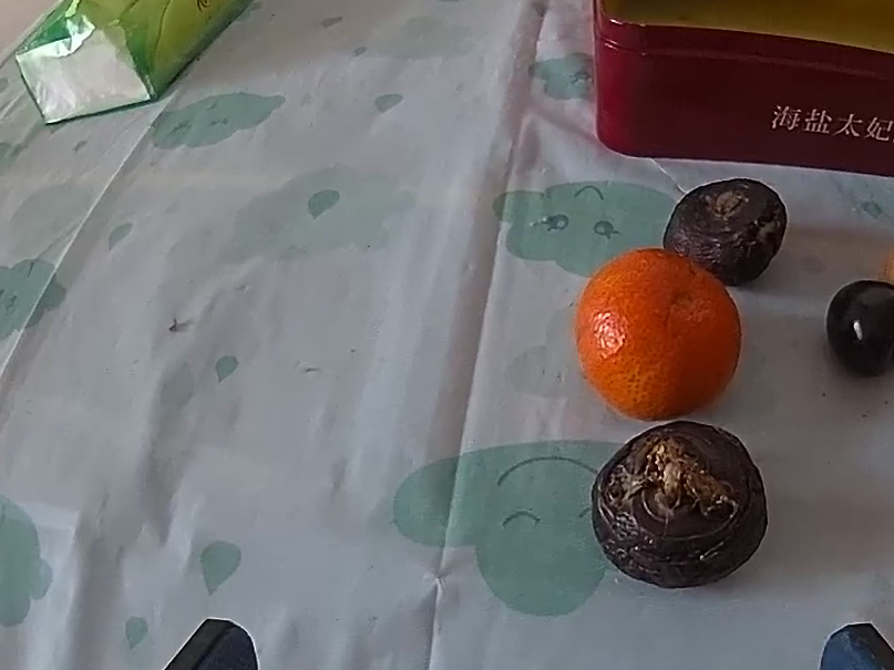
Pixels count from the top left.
If I push the dark wrinkled fruit seen at (678, 505) from its right side, will it move toward the centre or away from the centre of the photo?
Toward the centre.
If someone accidentally deleted half the image and the dark wrinkled fruit seen at (678, 505) vanished, which half went, right or left?
Right.
